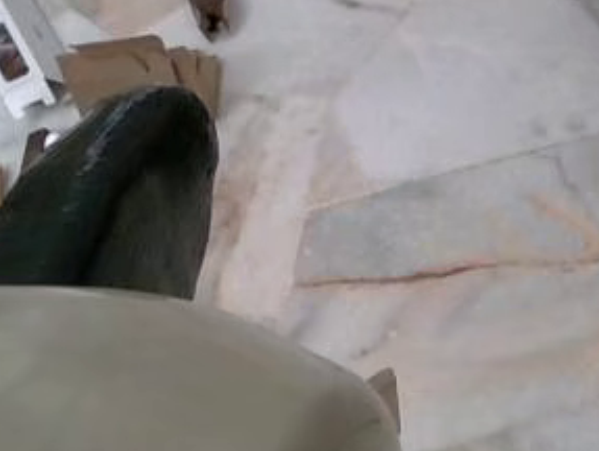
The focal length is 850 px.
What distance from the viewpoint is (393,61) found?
3.506 feet

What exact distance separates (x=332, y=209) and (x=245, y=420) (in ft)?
2.91

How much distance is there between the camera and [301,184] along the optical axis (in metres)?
0.97

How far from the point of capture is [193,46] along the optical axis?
3.734 feet

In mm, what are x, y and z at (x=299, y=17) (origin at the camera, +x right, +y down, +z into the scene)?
(2, -283, 1144)

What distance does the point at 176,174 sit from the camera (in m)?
0.09

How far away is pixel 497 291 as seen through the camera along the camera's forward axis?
0.85 meters

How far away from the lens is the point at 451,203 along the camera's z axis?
0.92m

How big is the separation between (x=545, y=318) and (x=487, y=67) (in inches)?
14.22

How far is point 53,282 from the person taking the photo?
7.1 cm

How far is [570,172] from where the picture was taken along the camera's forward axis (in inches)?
36.19

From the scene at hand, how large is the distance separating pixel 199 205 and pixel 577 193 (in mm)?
863

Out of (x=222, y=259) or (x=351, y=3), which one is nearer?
(x=222, y=259)

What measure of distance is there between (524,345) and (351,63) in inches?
17.48

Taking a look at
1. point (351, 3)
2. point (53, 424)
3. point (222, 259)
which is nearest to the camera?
point (53, 424)

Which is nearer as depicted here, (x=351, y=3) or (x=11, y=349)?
(x=11, y=349)

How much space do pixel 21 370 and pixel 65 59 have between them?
3.198ft

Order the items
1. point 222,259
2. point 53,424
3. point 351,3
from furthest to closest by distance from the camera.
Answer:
point 351,3
point 222,259
point 53,424

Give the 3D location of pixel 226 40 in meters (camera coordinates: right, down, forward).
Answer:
(-0.095, -0.248, 1.140)

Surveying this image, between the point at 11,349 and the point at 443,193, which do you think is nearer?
the point at 11,349

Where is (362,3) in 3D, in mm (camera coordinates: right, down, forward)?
(87, -306, 1145)

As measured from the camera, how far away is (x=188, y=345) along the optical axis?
64 mm
